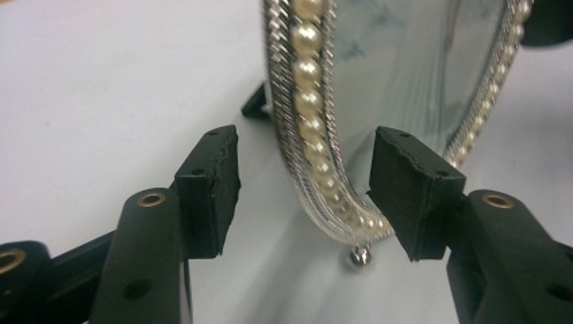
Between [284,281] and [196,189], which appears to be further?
[284,281]

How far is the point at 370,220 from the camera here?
0.11 metres

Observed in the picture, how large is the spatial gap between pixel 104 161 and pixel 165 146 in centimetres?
3.2

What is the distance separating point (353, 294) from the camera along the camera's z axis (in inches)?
5.17

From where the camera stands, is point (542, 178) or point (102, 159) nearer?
point (102, 159)

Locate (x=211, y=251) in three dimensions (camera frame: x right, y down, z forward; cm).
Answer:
(-2.1, 2.5, 8.1)

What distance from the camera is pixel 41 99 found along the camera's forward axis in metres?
0.18

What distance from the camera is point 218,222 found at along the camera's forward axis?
8.1 centimetres

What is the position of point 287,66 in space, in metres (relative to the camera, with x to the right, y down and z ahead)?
(0.000, -0.024, 0.074)

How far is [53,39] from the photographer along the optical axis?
0.22 meters

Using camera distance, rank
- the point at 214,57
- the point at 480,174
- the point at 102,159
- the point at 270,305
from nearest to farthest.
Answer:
the point at 270,305 < the point at 102,159 < the point at 480,174 < the point at 214,57

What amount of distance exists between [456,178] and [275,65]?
5.3cm

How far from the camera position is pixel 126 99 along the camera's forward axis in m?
0.19

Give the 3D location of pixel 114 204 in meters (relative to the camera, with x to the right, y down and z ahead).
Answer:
(-0.086, 0.021, 0.145)

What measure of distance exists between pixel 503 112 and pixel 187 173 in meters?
0.26

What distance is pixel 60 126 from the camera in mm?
171

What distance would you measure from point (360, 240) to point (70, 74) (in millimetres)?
217

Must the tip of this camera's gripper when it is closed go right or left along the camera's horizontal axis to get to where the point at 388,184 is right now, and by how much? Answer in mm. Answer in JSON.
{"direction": "right", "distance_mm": 27}

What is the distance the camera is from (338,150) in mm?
88

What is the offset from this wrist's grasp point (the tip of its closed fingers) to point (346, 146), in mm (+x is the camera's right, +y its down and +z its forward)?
(16, -1, -6)

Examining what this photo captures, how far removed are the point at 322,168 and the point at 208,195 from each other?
3.3 centimetres

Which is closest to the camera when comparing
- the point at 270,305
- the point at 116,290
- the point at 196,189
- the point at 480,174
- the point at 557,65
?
the point at 116,290

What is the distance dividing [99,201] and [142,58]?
0.12 metres

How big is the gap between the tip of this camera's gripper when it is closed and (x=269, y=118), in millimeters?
93

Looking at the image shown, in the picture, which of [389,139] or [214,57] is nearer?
[389,139]

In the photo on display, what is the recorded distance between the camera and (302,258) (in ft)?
0.46

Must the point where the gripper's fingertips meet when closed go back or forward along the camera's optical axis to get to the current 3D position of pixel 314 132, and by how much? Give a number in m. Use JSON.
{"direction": "back", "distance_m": 0.026}
